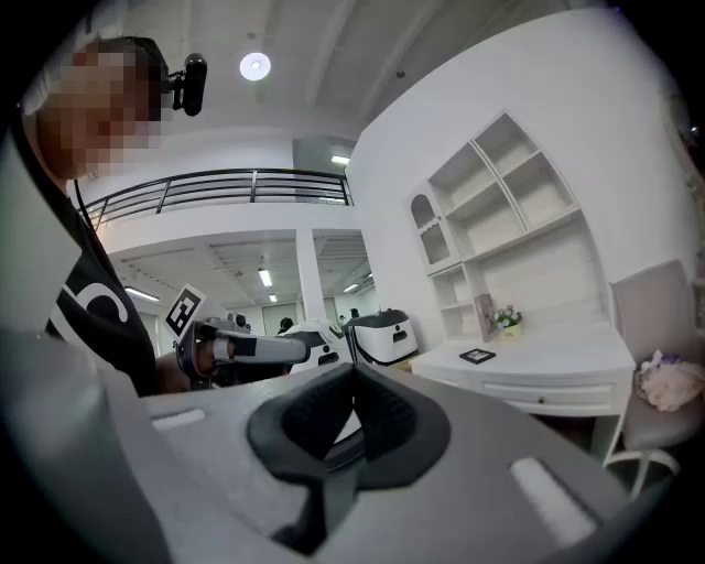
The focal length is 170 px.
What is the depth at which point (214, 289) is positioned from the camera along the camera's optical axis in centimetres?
350.3

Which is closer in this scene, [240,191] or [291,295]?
[240,191]

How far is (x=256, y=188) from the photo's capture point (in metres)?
2.218

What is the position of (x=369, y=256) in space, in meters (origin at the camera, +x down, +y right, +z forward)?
(-0.366, 0.234, 2.380)

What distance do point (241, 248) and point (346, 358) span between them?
260.0cm

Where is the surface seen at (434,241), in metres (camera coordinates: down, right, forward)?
(-0.280, 0.572, 1.088)

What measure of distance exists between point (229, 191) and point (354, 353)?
2904 mm

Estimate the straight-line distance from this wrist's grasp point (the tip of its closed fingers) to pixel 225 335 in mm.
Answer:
133

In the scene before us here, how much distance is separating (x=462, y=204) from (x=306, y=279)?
5.635 feet

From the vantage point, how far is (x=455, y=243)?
945mm

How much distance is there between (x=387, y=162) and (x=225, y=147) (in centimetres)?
348.8

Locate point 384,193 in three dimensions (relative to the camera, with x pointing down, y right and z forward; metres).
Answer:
(-1.090, 0.390, 1.895)

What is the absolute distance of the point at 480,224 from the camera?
976mm

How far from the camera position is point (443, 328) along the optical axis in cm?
108.6

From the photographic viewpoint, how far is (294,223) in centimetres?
209.0

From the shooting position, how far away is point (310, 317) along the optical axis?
1864mm

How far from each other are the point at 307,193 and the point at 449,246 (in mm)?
2494

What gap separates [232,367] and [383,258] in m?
2.043

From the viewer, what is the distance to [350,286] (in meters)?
4.964

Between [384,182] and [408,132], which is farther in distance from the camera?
[384,182]

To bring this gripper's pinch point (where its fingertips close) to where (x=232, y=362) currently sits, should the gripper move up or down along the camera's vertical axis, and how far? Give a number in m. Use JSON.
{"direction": "down", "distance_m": 0.029}

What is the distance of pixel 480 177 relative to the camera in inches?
35.01

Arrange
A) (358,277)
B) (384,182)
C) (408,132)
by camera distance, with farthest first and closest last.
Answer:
(358,277), (384,182), (408,132)

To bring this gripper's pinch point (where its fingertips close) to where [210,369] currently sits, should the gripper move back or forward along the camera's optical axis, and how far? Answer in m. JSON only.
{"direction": "forward", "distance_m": 0.035}

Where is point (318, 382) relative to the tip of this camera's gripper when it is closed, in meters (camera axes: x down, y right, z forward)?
(0.003, -0.012, -0.024)

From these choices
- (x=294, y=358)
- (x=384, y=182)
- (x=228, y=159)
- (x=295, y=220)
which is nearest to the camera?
(x=294, y=358)

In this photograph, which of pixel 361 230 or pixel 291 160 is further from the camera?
pixel 291 160
